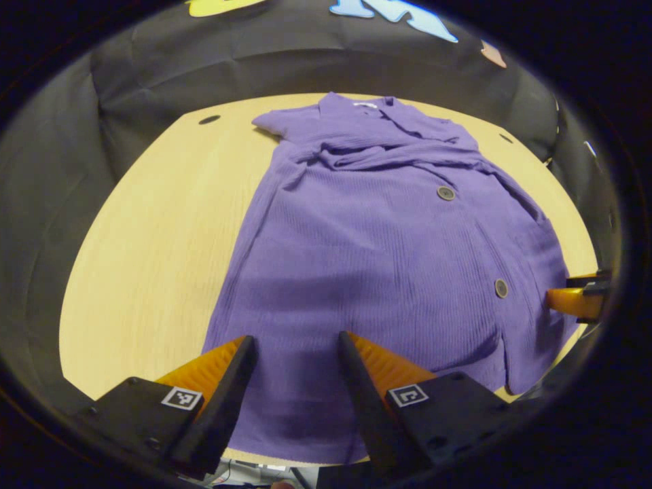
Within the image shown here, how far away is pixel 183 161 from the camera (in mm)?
279

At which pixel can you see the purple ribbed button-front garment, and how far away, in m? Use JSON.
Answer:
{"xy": [376, 251], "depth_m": 0.178}

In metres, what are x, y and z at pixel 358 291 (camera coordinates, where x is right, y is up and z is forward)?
(0.026, -0.041, 0.161)

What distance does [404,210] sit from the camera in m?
0.207

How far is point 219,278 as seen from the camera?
170mm

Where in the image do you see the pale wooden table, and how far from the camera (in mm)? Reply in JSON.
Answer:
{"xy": [159, 238], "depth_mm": 191}

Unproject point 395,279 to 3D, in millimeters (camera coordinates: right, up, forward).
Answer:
(57, -32, 166)

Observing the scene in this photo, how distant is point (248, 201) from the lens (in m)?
0.223

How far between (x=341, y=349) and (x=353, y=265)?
0.073 meters

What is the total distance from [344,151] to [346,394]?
28.4cm

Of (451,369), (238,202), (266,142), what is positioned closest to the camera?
(451,369)

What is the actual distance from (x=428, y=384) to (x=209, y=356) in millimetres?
119

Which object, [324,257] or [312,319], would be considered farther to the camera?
[324,257]

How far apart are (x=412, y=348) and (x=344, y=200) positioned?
16.4 centimetres

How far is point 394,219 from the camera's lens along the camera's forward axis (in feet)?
0.654

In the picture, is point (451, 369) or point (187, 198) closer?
point (451, 369)

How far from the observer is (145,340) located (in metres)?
0.126

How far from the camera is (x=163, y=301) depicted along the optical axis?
0.498 feet

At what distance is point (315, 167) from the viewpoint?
23.4 centimetres
